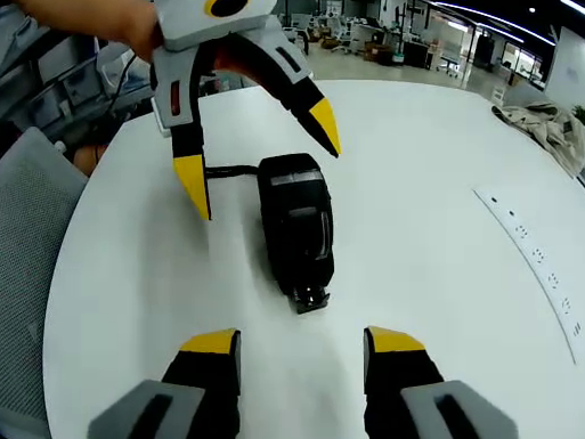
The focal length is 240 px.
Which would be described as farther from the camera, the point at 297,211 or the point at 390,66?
the point at 390,66

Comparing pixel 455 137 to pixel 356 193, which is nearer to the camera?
pixel 356 193

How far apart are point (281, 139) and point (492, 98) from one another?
4.980 m

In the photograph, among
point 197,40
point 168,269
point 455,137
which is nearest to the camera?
point 197,40

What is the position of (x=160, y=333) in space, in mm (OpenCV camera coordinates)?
(-109, 93, 160)

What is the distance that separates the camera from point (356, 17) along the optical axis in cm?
365.1

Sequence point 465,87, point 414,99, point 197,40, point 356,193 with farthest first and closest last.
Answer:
1. point 465,87
2. point 414,99
3. point 356,193
4. point 197,40

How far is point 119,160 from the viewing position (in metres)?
0.336

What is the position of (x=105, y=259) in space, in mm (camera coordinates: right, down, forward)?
(-207, 44, 205)

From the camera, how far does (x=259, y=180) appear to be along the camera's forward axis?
16.1cm

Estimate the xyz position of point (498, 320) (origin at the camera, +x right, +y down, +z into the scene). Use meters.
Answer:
(0.191, 0.097, 0.148)

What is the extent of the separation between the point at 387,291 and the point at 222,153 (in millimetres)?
267

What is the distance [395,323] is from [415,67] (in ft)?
16.866

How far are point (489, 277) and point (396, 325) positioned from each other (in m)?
0.122

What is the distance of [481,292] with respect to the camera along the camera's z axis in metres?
0.170

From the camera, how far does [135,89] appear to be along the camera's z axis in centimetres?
76.6

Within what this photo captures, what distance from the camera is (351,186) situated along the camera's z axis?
26.6cm

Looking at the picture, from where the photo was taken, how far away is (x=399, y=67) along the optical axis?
3.436m

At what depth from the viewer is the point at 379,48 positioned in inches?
133.54

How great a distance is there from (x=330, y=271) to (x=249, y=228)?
98 mm

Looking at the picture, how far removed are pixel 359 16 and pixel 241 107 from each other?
228.30 inches

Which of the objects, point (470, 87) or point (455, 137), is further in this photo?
point (470, 87)

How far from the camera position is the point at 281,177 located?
0.149 m
